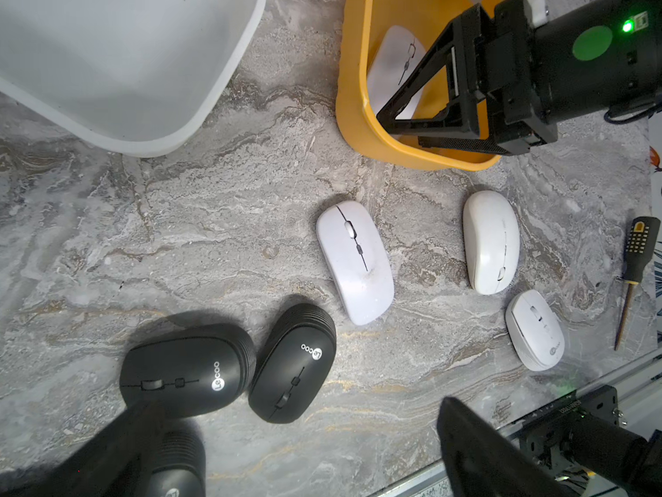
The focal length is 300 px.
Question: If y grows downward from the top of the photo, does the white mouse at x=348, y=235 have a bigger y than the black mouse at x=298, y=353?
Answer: No

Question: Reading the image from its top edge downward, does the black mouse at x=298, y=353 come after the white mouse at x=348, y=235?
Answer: Yes

